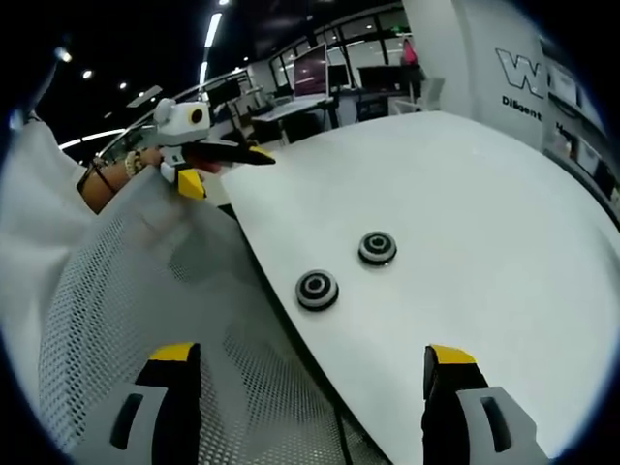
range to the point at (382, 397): 128 mm
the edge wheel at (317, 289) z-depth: 199 mm
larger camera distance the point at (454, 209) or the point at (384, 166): The point at (384, 166)
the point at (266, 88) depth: 3381 mm
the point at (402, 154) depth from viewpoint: 386 mm
